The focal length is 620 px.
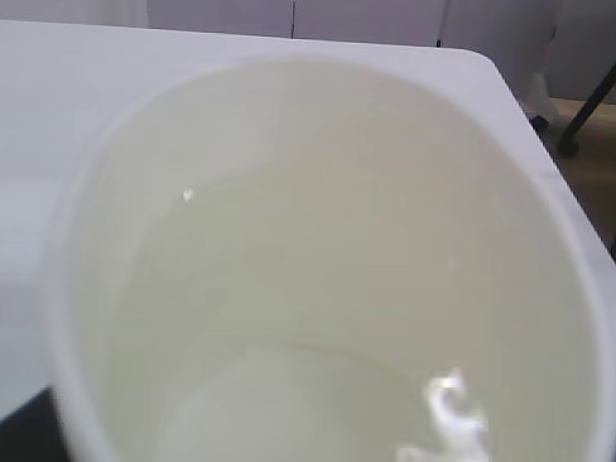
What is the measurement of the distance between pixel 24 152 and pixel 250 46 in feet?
0.774

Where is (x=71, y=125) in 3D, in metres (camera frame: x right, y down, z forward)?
(-0.161, -0.072, 0.416)

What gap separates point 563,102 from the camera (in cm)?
225.3

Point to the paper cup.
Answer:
(325, 282)

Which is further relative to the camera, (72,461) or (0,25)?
(0,25)

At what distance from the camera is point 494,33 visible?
1992 millimetres

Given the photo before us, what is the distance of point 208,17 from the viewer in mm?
1713

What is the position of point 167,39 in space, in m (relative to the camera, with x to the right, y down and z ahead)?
(-0.126, -0.172, 0.545)

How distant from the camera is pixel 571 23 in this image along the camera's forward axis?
203.7cm

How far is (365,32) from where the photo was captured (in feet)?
6.044

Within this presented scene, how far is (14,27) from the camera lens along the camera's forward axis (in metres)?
0.544

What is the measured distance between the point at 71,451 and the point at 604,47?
2.378m

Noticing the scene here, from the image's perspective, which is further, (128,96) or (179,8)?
(179,8)

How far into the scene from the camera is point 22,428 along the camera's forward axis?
0.078 metres

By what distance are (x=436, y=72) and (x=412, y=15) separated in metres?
1.426

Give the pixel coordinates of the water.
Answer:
[312,407]

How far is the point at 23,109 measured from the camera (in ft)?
1.409

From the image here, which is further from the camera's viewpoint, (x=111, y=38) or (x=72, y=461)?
(x=111, y=38)

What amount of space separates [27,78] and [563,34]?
1988mm
